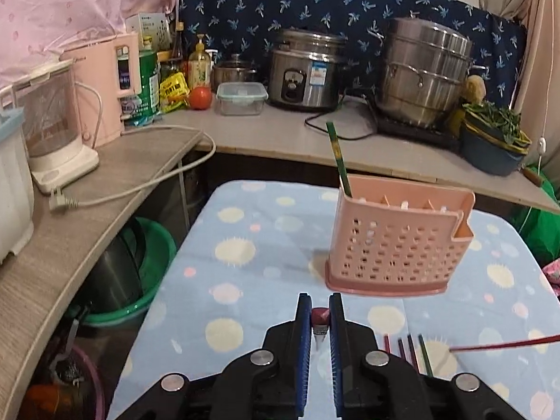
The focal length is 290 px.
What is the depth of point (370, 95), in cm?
112.0
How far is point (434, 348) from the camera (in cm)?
32.7
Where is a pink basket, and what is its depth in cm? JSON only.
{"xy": [389, 250], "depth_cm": 34.4}
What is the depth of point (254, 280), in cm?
38.5
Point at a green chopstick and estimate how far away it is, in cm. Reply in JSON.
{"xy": [344, 177], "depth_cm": 30.5}
